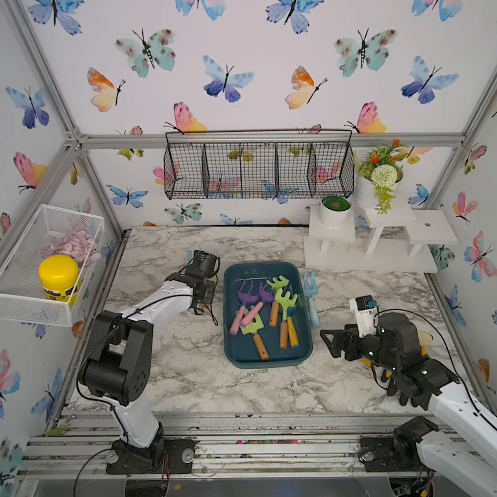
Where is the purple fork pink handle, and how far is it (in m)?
(245, 298), 1.034 m
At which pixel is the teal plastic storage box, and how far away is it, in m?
(242, 351), 0.916 m
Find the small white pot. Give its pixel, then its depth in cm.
(336, 208), 97.3 cm
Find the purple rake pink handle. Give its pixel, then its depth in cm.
(265, 295), 103.9 cm
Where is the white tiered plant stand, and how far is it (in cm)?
(392, 241), 121.5 cm
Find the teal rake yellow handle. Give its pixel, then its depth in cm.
(293, 340), 92.8 cm
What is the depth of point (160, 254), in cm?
116.9
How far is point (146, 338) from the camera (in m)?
0.486
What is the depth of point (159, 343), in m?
0.943
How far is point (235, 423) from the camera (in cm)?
82.2
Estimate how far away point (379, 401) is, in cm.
83.8
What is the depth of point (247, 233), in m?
1.248
